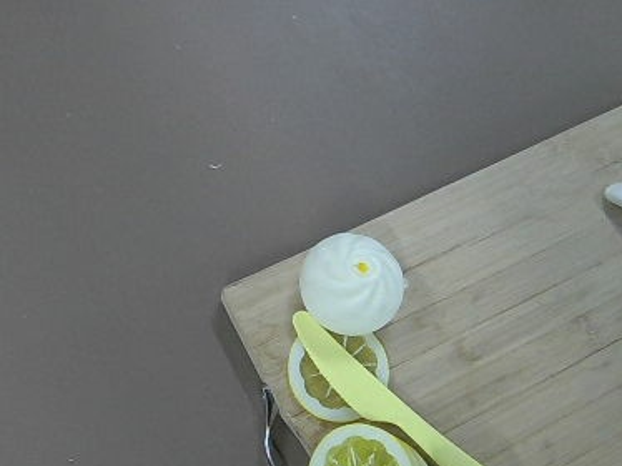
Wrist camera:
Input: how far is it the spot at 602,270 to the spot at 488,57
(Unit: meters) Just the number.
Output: 0.168
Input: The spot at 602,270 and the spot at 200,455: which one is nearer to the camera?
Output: spot at 200,455
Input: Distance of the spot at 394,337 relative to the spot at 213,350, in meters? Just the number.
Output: 0.105
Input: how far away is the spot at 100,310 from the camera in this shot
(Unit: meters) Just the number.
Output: 0.448
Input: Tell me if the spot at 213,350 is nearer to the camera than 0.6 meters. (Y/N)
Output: Y
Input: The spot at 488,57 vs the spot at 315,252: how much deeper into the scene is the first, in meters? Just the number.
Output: 0.121
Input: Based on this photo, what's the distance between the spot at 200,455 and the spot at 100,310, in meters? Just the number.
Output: 0.102
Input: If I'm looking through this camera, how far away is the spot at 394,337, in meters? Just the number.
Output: 0.455
